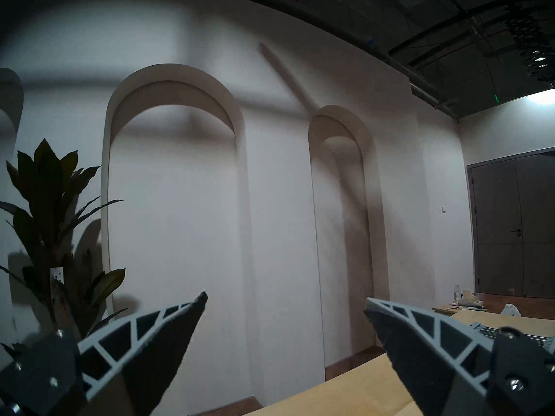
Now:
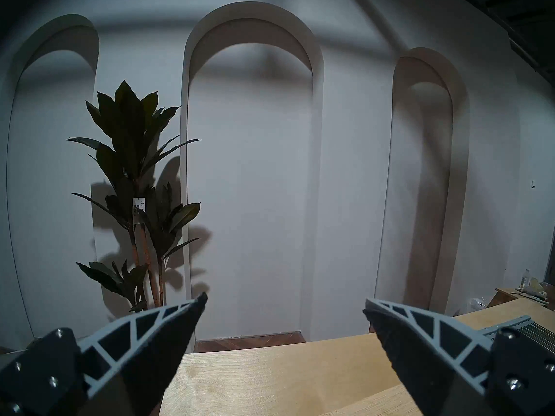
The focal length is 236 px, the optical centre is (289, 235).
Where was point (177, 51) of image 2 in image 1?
[99, 111]
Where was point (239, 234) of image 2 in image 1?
[171, 299]
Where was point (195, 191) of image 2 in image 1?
[119, 256]
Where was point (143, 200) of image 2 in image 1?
[60, 270]
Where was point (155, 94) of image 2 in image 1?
[75, 153]
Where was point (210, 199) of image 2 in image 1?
[137, 262]
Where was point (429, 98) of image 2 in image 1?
[341, 150]
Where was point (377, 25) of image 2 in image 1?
[291, 87]
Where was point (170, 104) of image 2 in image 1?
[90, 164]
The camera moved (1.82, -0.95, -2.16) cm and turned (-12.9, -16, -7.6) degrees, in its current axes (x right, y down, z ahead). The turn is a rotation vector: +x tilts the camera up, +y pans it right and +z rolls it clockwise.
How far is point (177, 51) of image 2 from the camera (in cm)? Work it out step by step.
Match in image 1: (99, 111)
Lens distortion: too large to triangulate
Depth ≈ 110.6 cm
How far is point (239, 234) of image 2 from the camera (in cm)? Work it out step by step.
Match in image 1: (171, 299)
Lens distortion: small
With the camera's turn undone = (171, 299) rotated by (12.9, 16, 7.6) degrees = (244, 231)
Shift in x = 244 − 239 = 5 px, too small to triangulate
Depth ≈ 159.1 cm
